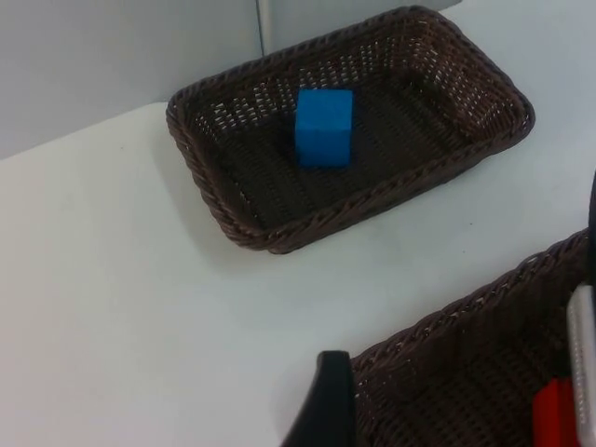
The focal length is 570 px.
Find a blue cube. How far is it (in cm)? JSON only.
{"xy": [324, 126], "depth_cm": 49.4}
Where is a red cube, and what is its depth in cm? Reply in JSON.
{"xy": [555, 415], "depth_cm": 37.3}
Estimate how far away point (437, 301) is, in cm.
48.1
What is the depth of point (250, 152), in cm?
55.1
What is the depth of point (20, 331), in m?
0.479
